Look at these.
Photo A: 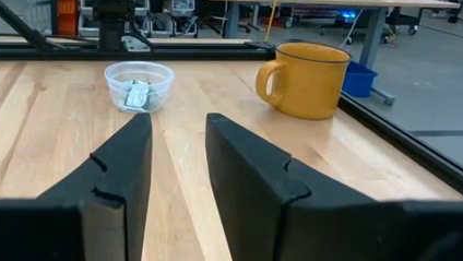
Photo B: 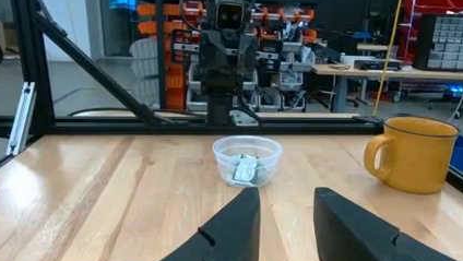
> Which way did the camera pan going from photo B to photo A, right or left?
right
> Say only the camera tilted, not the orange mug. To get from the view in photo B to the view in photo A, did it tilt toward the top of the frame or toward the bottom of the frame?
toward the bottom of the frame
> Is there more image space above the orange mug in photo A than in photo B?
no
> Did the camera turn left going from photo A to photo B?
yes
